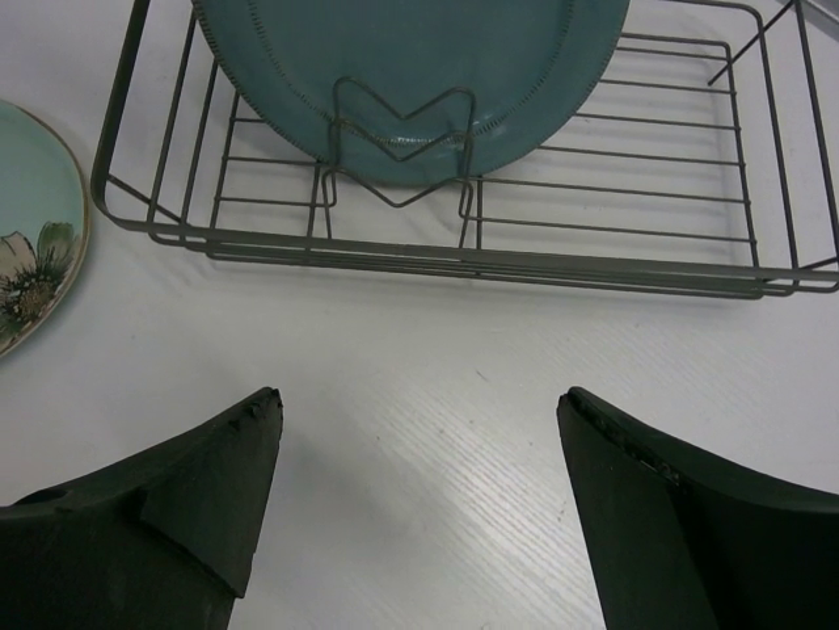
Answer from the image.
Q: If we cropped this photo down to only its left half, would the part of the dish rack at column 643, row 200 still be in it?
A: no
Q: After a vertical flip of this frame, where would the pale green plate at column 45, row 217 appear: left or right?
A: left
